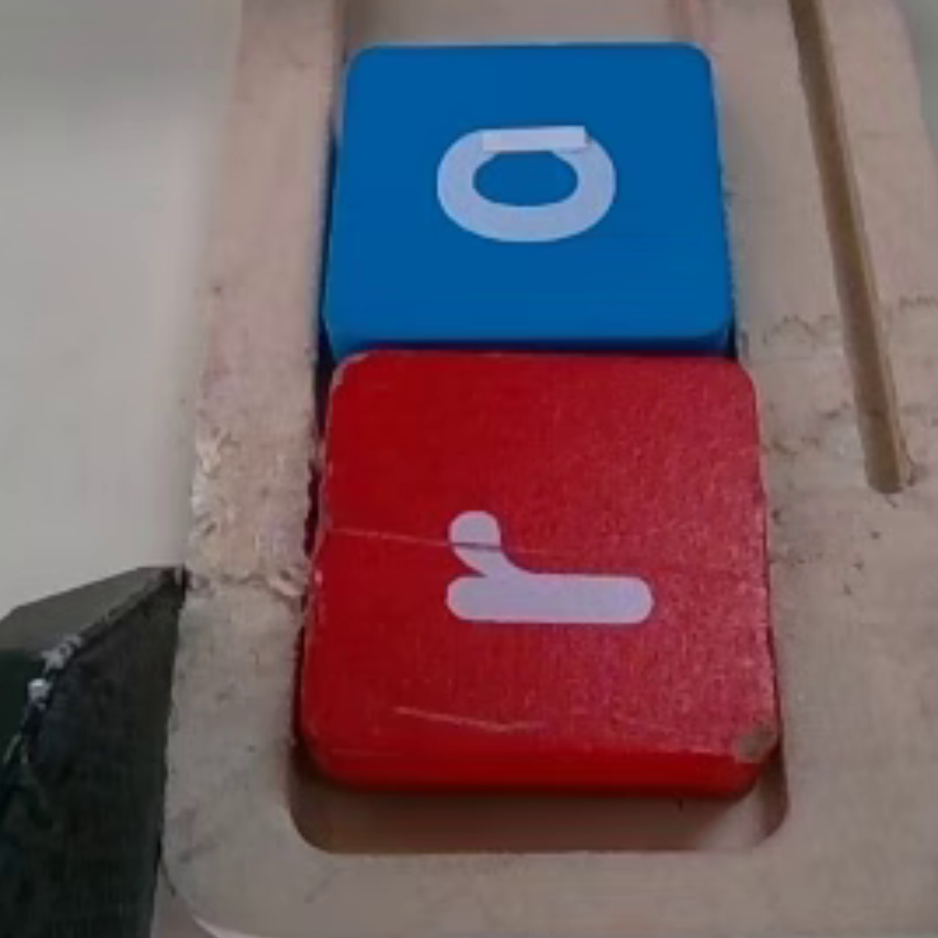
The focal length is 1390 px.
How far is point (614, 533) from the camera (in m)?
0.095
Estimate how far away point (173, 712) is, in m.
0.094
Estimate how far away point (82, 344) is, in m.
0.113
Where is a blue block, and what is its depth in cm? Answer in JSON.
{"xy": [523, 187], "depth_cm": 10.9}
